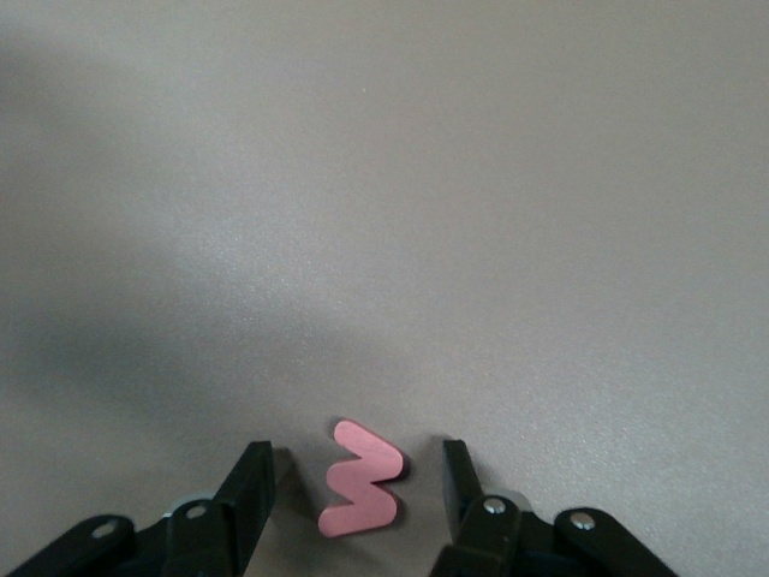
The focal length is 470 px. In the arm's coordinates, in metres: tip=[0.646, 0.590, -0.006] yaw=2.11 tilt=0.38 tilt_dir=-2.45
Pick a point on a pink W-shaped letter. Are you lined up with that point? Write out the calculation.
Pink W-shaped letter: pixel (361, 495)
Going straight down, the gripper lands at: (356, 459)
Gap right in the picture: about 0.002 m
Gap up in the picture: about -0.012 m
Picture right, in the arm's axes = (cos(yaw), sin(yaw)) = (cos(2.11), sin(2.11)) = (-0.513, 0.858)
Picture up, in the arm's axes = (-sin(yaw), cos(yaw)) = (-0.858, -0.513)
Move = gap right * picture right + gap up * picture up = 0.002 * (-0.513, 0.858) + (-0.012) * (-0.858, -0.513) = (0.009, 0.008) m
New position = tip + move = (0.646, 0.590) + (0.009, 0.008) = (0.655, 0.598) m
Length of the move = sqrt(0.009^2 + 0.008^2) = 0.012 m
Lined up (within 0.02 m)? 0.012 < 0.02, so yes
